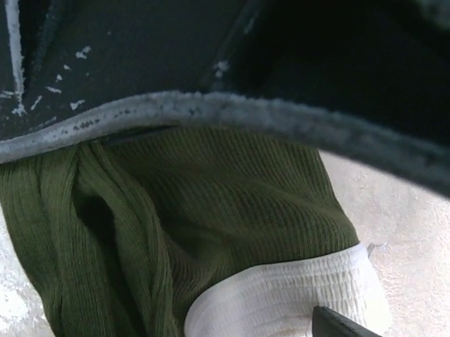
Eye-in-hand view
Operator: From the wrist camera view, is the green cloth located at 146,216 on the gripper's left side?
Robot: Yes
